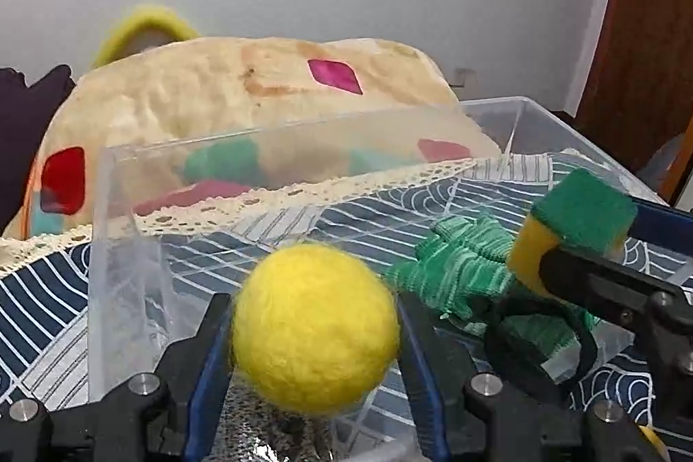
Give me the width of the yellow felt ball at (316, 319), please. Round it. Reply in plain English.
It measures about 4 centimeters.
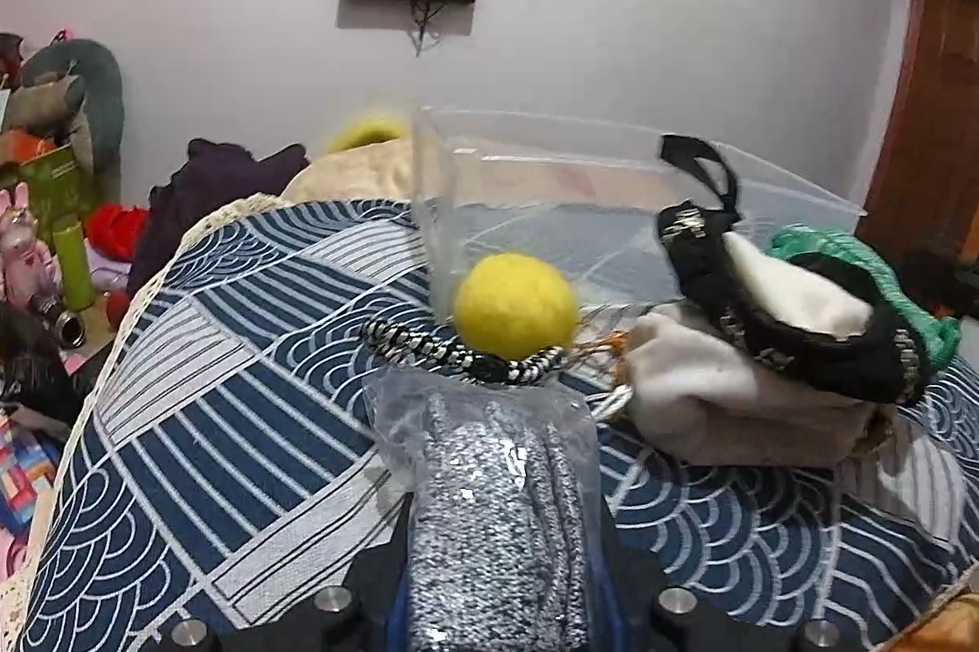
Give me the width of the yellow ball at (513, 308), please. Round it. Reply in plain English.
It measures about 5 centimeters.
